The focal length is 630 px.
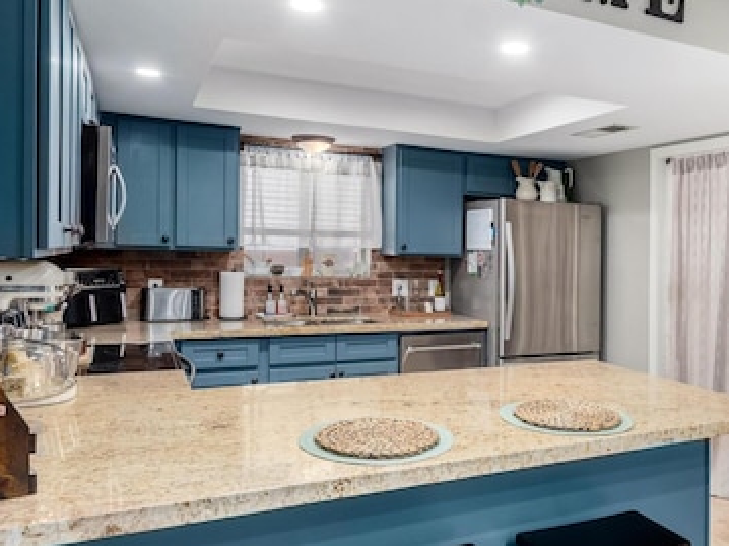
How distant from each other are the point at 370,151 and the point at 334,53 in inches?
89.8

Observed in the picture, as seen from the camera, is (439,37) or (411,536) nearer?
(411,536)

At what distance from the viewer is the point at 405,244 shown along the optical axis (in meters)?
4.65

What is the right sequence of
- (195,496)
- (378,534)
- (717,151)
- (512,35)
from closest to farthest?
1. (195,496)
2. (378,534)
3. (512,35)
4. (717,151)

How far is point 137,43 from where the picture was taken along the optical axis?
8.28 ft

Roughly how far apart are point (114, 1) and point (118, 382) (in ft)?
4.33

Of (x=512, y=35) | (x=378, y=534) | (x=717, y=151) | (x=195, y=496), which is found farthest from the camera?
(x=717, y=151)

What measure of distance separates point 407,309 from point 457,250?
62cm

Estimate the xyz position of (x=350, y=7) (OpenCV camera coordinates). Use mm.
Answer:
(-41, -861, 2024)

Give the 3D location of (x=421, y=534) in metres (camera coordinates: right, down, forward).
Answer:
(0.16, 0.69, 1.73)

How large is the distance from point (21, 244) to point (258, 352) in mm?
2548

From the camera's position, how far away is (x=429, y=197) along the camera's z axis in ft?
15.3

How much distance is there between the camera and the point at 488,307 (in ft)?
14.9

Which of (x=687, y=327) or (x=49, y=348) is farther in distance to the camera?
(x=687, y=327)

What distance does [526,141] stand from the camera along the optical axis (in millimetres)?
4215

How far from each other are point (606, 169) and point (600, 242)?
1.87ft

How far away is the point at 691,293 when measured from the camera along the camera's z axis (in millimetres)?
3984

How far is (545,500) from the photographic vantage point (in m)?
1.86

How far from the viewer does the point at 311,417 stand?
194 centimetres

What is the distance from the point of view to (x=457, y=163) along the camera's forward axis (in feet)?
15.5

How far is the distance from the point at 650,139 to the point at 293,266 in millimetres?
2633

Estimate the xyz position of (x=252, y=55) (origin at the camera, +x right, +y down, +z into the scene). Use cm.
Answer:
(-58, -116, 342)
